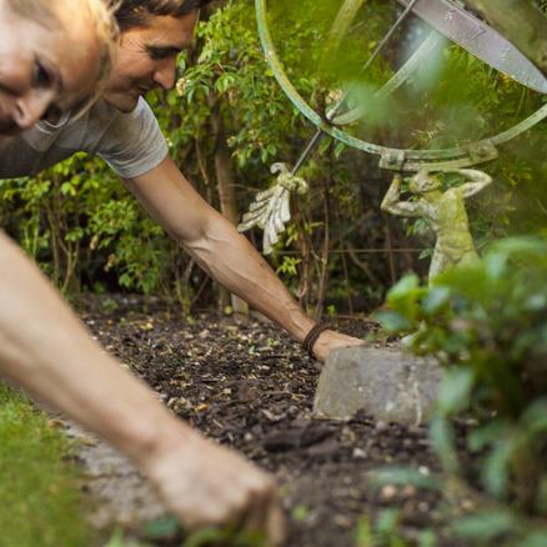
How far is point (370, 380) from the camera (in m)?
2.580
